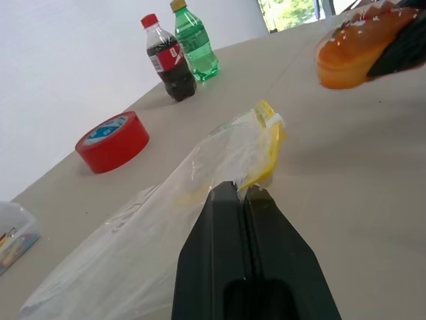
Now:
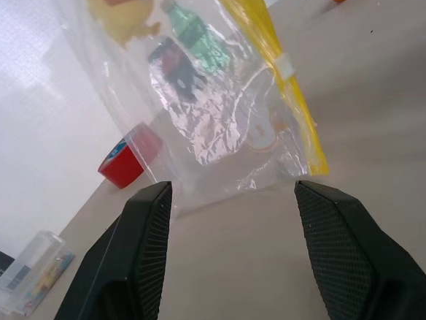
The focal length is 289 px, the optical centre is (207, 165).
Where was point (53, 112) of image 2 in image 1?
[13, 72]
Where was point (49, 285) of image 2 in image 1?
[8, 264]
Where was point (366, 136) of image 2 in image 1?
[396, 182]
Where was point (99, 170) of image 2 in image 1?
[77, 149]
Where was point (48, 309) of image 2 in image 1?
[10, 290]
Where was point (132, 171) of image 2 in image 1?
[115, 159]
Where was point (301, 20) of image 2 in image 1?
[304, 63]
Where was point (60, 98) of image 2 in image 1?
[25, 59]
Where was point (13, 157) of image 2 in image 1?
out of view
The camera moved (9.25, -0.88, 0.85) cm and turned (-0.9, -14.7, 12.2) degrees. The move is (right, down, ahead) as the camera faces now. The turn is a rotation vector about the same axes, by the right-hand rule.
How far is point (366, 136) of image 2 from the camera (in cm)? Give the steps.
In image 1: (396, 182)
Lens distortion: small
Corrected for the turn = (396, 182) rotated by (0.9, 14.7, -12.2) degrees = (525, 122)
Shift in x = 525 - 366 = 159 px
Pixels from centre = 525 - 207 = 318 px
Depth = (focal length * move right - pixels from centre * move ahead) / shift = (289 * 9.25 - 318 * 0.85) / 159 = (2673.25 - 270.3) / 159 = 2402.95 / 159 = 15.1 cm
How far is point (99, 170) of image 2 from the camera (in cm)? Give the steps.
In image 1: (77, 149)
Lens distortion: small
Corrected for the turn = (77, 149) rotated by (0.9, 14.7, -12.2) degrees = (157, 164)
Shift in x = 157 - 99 = 58 px
Pixels from centre = 157 - 207 = -50 px
Depth = (focal length * move right - pixels from centre * move ahead) / shift = (289 * 9.25 - (-50) * 0.85) / 58 = (2673.25 - (-42.5)) / 58 = 2715.75 / 58 = 46.8 cm
